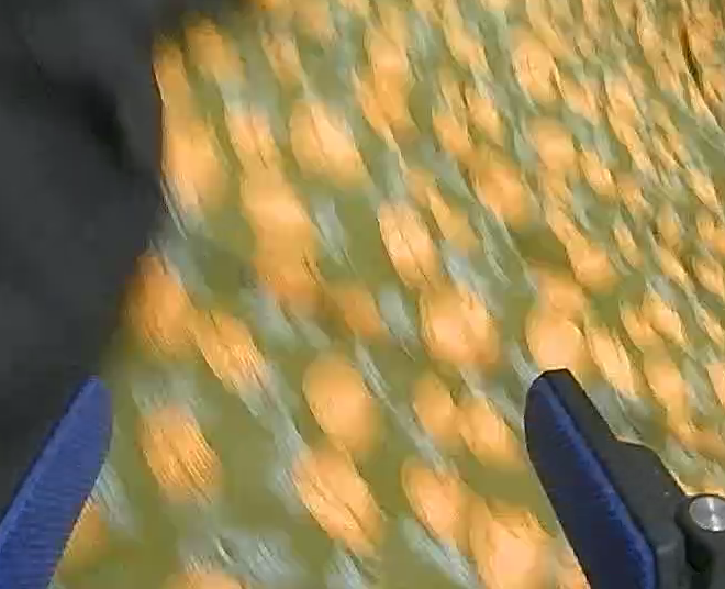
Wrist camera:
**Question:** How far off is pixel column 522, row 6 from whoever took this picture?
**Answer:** around 53.1 cm

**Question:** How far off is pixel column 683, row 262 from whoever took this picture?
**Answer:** around 44.9 cm

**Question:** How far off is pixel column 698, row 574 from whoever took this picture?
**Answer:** around 7.1 cm

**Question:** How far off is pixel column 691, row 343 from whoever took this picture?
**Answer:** around 40.6 cm

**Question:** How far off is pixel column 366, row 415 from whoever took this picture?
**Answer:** around 26.2 cm

